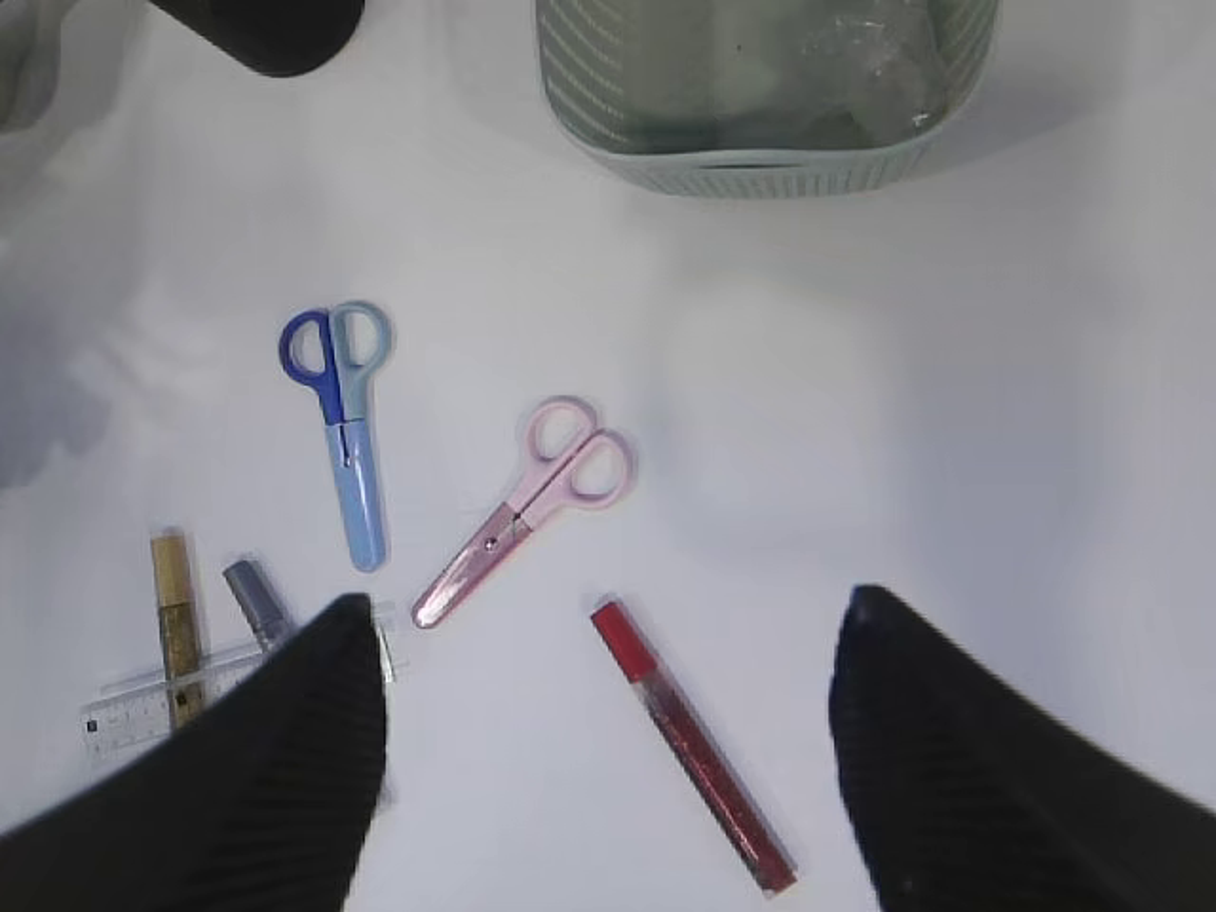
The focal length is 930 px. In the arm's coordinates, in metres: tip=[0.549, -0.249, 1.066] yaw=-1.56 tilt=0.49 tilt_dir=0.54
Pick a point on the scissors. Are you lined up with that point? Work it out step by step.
Scissors: pixel (523, 515)
Where the gripper would land: (759, 473)
Error right in the picture ≈ -0.101 m
Error up in the picture ≈ -0.020 m
Picture right, in the arm's axes = (cos(yaw), sin(yaw)) = (cos(-1.56), sin(-1.56)) = (0.011, -1.000)
Picture up, in the arm's axes = (-sin(yaw), cos(yaw)) = (1.000, 0.011)
Move = error right · picture right + error up · picture up = -0.101 · (0.011, -1.000) + (-0.020) · (1.000, 0.011) = (-0.021, 0.101) m
Target = tip + move = (0.549, -0.249) + (-0.021, 0.101) = (0.528, -0.148) m
Length of the move = √((-0.021)² + 0.101²) = 0.103 m
Lined up (within 0.02 m)? 0.103 ≥ 0.02, so no
